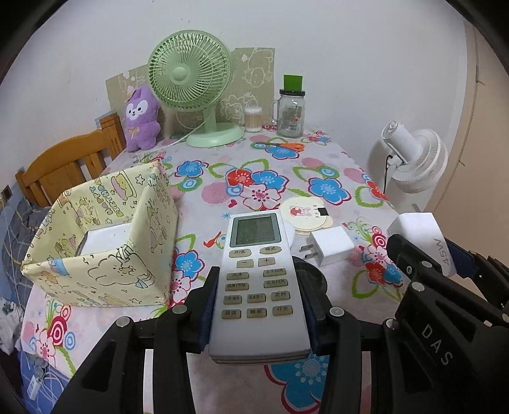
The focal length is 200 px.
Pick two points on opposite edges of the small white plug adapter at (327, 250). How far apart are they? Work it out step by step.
Real span ≈ 4.2 cm
Opposite edges: (321, 229), (331, 263)
Span in pixels = sqrt((331 - 321)^2 + (263 - 229)^2) = 35 px
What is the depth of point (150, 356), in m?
0.142
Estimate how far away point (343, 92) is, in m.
0.534
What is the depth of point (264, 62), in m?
0.463
